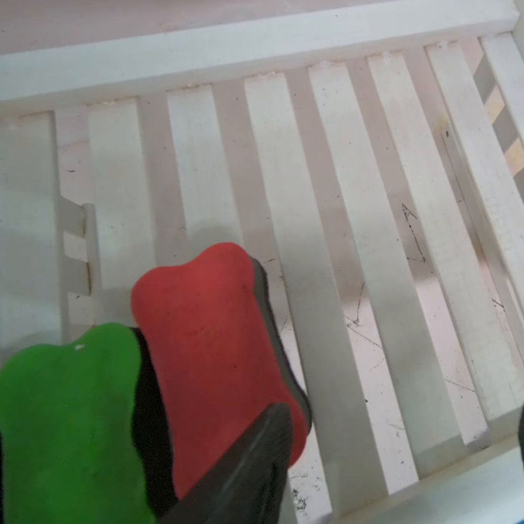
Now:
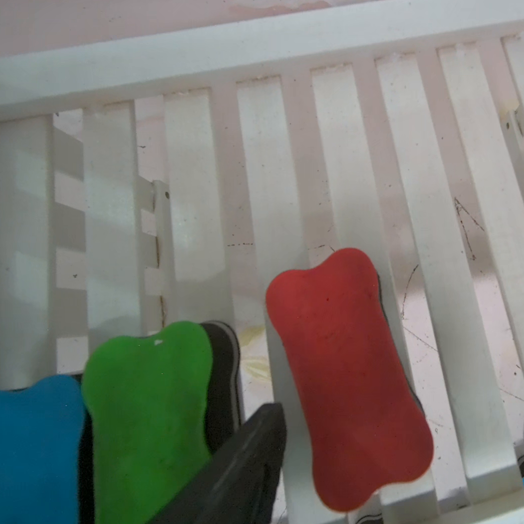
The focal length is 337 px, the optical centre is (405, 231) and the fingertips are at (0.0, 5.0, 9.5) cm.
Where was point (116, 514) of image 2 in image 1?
out of view
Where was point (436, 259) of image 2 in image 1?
[373, 248]
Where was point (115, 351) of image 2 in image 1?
[29, 360]
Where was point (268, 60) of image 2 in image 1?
[197, 68]
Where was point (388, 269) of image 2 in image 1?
[326, 272]
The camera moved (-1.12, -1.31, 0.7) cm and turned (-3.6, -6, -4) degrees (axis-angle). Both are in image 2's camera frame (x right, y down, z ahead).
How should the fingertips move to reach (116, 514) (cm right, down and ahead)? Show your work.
In image 1: out of view, so can't triangulate
Depth by eye ≈ 9.4 cm
Right of the camera ≈ -8.1 cm
Down from the camera ≈ 7.5 cm
From the fingertips = (right, down, depth) − fingertips = (-8.1, 7.5, 9.4) − (0.0, 5.0, 9.5) = (-8.1, 2.5, -0.1) cm
Would closing now pinch that exact spot? no
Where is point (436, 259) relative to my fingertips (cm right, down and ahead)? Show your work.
In image 1: (373, 248)
Lens distortion: small
Corrected for the turn = (373, 248) rotated by (3.6, 6, 4) degrees = (408, 226)
Shift in y = 226 − 259 = -33 px
Pixels from centre = 226 − 231 = -5 px
Depth = (focal length × move down − pixels from centre × move ahead) ÷ shift = (337 × (-1.31) − (-5) × 0.7) ÷ (-33) = (-441.47 − (-3.5)) ÷ (-33) = -437.97 ÷ (-33) = 13.3 cm
Right of the camera = (x − centre x) × depth ÷ focal length = (436 − 405) × 13.3 ÷ 337 = 1.2 cm
Down from the camera = (y − centre y) × depth ÷ focal length = (259 − 231) × 13.3 ÷ 337 = 1.1 cm
From the fingertips = (right, down, depth) − fingertips = (1.2, 1.1, 13.3) − (0.0, 5.0, 9.5) = (1.2, -3.9, 3.8) cm
Would closing now pinch that exact spot? no
